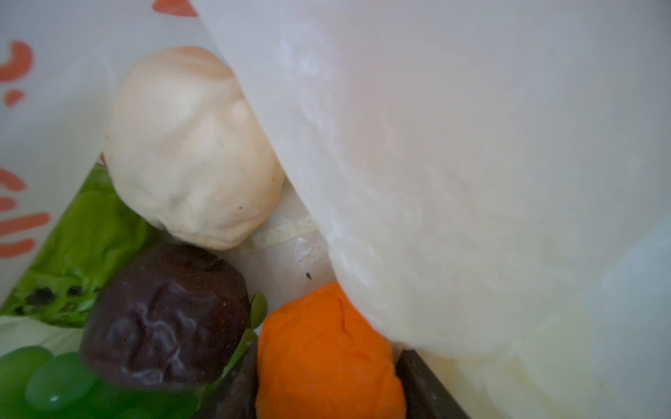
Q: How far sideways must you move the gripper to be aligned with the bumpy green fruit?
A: It comes to 0.098 m to the left.
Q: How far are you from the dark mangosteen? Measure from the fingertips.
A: The fingertips are 0.059 m from the dark mangosteen.
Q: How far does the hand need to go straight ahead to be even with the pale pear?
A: The pale pear: 0.016 m.
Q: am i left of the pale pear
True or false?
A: False.
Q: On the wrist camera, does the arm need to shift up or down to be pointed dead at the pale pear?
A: Shift up.
